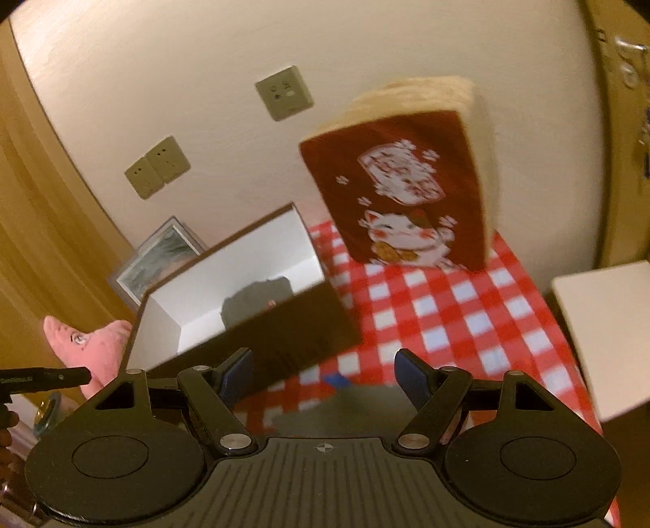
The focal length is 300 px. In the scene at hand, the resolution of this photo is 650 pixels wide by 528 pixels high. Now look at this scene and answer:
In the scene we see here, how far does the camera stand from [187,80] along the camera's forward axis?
18.28 inches

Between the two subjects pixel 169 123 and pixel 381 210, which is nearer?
pixel 381 210

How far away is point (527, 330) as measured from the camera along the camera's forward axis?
0.282 metres

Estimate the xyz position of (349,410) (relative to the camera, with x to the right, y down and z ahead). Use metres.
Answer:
(0.023, 0.123, 0.268)

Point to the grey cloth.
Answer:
(256, 301)

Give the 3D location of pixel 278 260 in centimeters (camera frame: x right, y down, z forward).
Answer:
(-8.7, -3.8, 56.3)

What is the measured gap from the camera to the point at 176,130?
532 millimetres

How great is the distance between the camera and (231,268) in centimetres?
54.8

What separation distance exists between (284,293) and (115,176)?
21.23 inches

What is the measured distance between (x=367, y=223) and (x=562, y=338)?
29.8cm

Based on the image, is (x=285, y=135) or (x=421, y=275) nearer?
(x=421, y=275)

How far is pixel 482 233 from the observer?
32.8 centimetres

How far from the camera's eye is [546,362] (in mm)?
244

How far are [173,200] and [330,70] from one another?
0.456 m

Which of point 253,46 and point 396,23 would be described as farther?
point 253,46

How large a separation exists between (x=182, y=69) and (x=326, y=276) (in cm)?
52.2

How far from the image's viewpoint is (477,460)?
0.047 meters

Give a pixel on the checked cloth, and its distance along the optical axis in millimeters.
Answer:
[439, 321], 353 millimeters

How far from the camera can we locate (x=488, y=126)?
0.358 m
